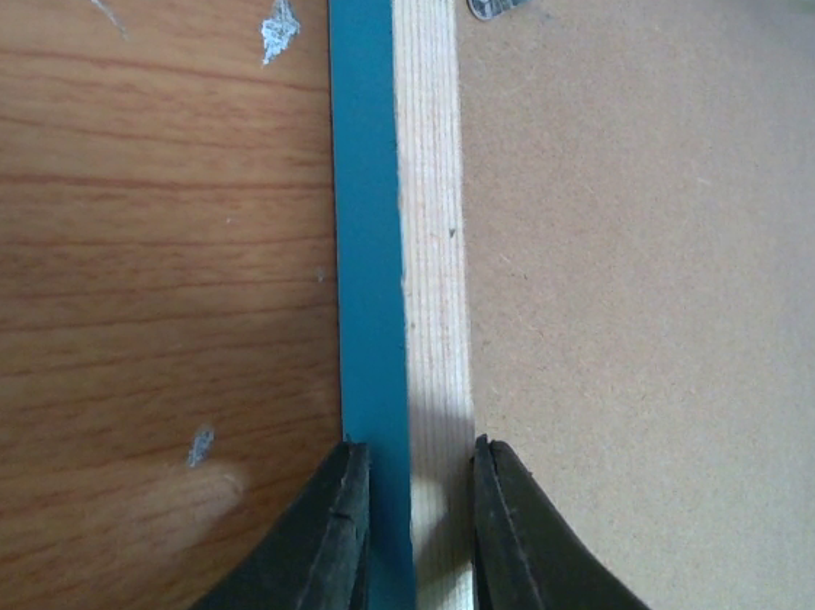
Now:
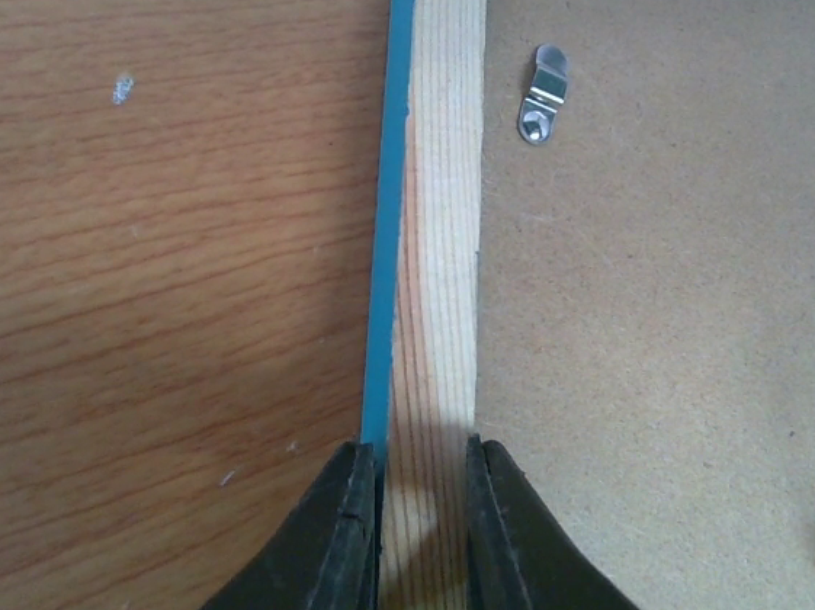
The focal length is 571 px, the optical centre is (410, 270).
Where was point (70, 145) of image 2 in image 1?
[129, 531]
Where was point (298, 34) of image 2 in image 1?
hidden
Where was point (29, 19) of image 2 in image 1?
[102, 356]
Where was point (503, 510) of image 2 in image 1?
on the gripper
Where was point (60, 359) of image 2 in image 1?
out of view
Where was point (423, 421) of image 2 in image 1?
moved
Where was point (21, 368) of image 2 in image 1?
out of view
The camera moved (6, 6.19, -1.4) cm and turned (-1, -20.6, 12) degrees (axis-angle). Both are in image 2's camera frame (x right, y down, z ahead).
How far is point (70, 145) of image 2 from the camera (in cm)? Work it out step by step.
In image 1: (129, 531)
Lens distortion: small
Corrected for the turn = (129, 531) rotated by (1, 20.6, -12) degrees = (406, 525)
Shift in y = 525 − 145 = 380 px
Pixels from centre = 525 − 270 = 255 px
Depth = (focal length × move down − pixels from centre × move ahead) / shift = (571 × 6.19 − 255 × (-1.4)) / 380 = (3534.49 − (-357)) / 380 = 3891.49 / 380 = 10.2 cm
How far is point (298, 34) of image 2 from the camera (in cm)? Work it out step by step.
In image 1: hidden, so can't triangulate
Depth by eye ≈ 11.7 cm
